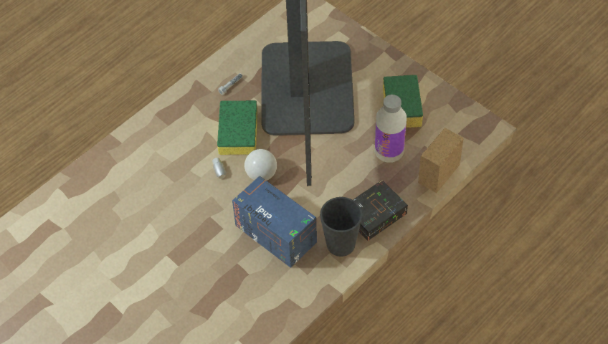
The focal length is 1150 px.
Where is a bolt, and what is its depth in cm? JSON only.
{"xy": [229, 84], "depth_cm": 215.0}
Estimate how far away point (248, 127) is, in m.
2.068
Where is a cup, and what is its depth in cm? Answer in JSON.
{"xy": [340, 220], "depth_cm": 193.8}
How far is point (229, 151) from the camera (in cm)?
205.9
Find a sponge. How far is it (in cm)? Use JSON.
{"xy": [407, 96], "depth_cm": 209.2}
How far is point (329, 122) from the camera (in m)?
2.094
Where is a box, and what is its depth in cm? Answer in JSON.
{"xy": [274, 221], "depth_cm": 188.9}
